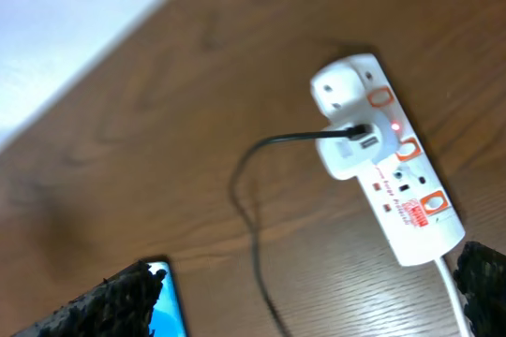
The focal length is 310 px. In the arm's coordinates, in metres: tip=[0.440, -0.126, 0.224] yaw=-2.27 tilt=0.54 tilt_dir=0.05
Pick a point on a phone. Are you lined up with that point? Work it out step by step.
Phone: pixel (169, 299)
Where the gripper would land: (378, 194)
Error right in the picture ≈ -0.291 m
Error up in the picture ≈ -0.169 m
Picture right, in the arm's axes = (cos(yaw), sin(yaw)) = (cos(-2.27), sin(-2.27)) = (-0.644, -0.765)
Picture up, in the arm's axes = (-sin(yaw), cos(yaw)) = (0.765, -0.644)
Move = error right × picture right + error up × picture up = -0.291 × (-0.644, -0.765) + (-0.169) × (0.765, -0.644) = (0.058, 0.331) m
Goal = tip + move = (0.440, -0.126) + (0.058, 0.331) = (0.498, 0.205) m
Distance to move = √(0.058² + 0.331²) = 0.336 m
Lined up (within 0.02 m)? 0.336 ≥ 0.02, so no
